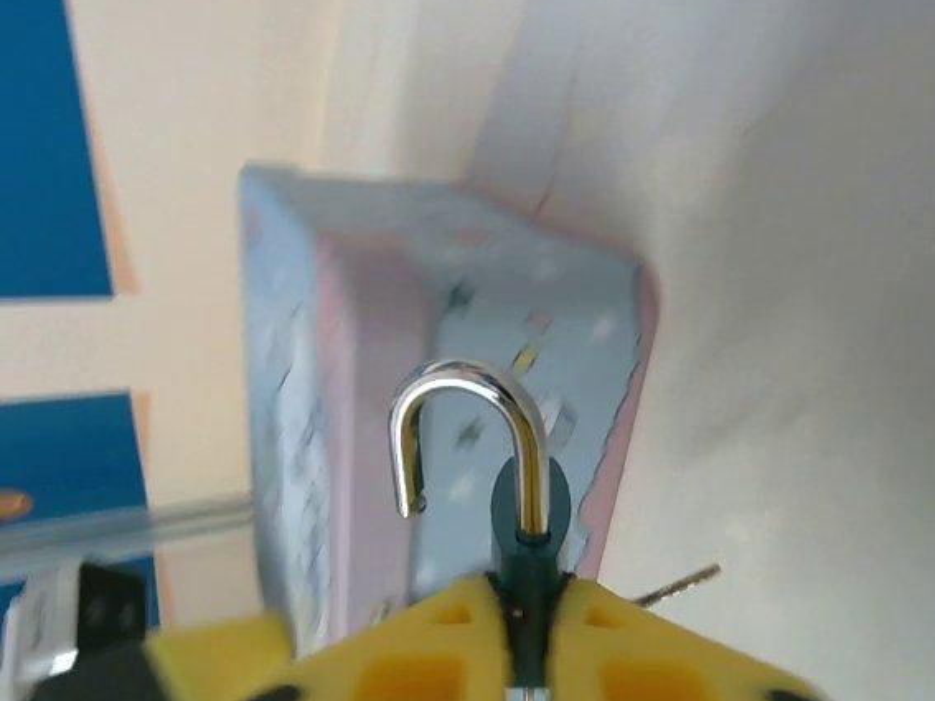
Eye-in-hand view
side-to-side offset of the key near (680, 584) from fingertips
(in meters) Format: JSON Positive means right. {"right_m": 0.035}
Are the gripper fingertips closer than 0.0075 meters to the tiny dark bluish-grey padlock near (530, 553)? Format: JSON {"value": false}
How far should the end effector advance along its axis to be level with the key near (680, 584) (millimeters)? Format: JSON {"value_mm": 48}
